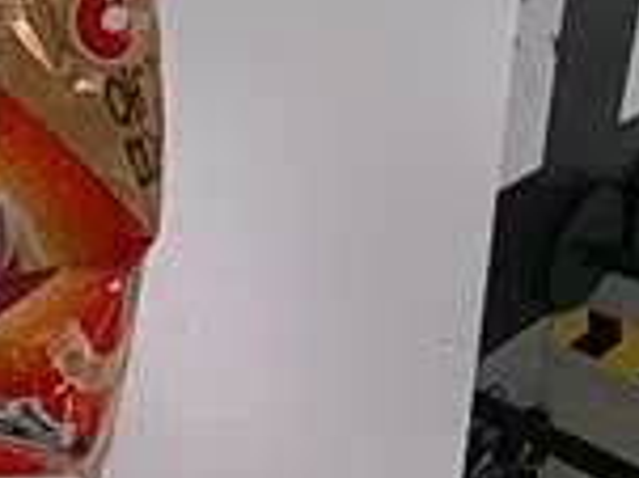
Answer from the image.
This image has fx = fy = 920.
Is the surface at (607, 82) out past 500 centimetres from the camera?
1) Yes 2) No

2

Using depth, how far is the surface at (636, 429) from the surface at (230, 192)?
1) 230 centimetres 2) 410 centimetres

1

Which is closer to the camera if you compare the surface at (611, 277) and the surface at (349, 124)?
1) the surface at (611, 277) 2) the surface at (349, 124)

2

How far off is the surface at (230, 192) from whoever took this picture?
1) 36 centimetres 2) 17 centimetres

1

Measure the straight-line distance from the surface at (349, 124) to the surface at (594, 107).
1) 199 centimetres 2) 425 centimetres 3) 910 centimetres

1

